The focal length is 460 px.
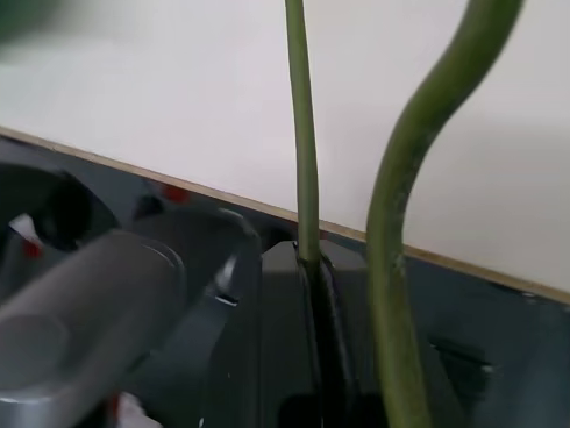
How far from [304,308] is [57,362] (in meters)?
0.24

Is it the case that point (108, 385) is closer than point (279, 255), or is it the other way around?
point (279, 255)

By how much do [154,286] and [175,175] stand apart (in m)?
0.18

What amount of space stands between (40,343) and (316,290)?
237mm

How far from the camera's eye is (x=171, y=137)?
0.17m

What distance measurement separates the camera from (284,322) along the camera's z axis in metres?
0.07

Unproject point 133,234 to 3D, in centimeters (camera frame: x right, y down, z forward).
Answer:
(-11.7, 1.6, 34.5)

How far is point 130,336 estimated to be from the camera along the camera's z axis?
0.30m

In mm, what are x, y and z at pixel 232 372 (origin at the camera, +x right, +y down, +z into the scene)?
(-7, 22, 63)

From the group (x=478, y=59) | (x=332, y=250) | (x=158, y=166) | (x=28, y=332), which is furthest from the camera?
(x=28, y=332)

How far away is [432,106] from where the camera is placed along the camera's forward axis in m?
0.06

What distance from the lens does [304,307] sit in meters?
0.07

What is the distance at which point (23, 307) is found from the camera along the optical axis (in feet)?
0.86

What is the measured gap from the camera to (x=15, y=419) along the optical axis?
235mm

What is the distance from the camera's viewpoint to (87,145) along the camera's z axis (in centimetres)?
18.2

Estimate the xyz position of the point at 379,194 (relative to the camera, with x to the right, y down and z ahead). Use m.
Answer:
(0.012, -0.002, 0.060)

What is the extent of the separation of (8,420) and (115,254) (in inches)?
4.76

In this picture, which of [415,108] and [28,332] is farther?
[28,332]

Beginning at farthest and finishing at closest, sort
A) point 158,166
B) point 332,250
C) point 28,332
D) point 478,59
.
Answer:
1. point 28,332
2. point 158,166
3. point 332,250
4. point 478,59

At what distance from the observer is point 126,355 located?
297 mm

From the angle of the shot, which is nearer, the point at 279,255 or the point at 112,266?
the point at 279,255

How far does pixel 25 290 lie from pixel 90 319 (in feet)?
0.15

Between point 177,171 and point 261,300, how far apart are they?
10.9cm
